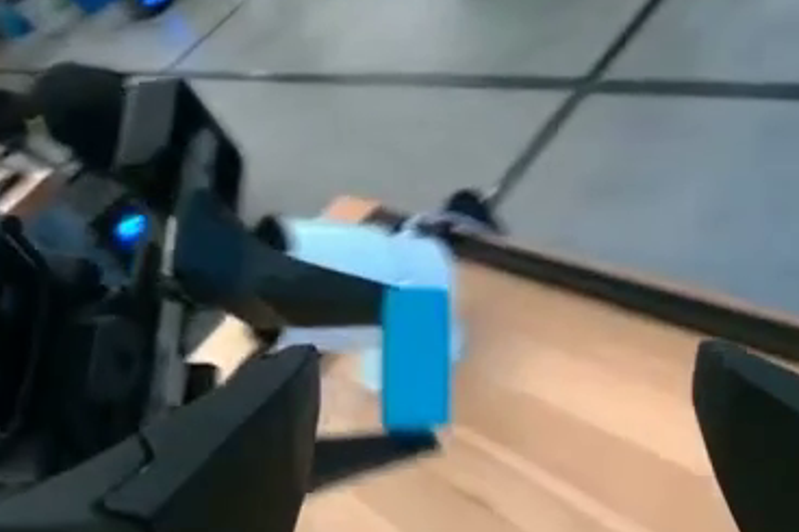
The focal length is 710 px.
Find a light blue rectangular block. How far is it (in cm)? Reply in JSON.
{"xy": [415, 391], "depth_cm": 17.2}
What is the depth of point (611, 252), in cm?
181.9
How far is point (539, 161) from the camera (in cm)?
223.3
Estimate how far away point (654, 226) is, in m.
1.80
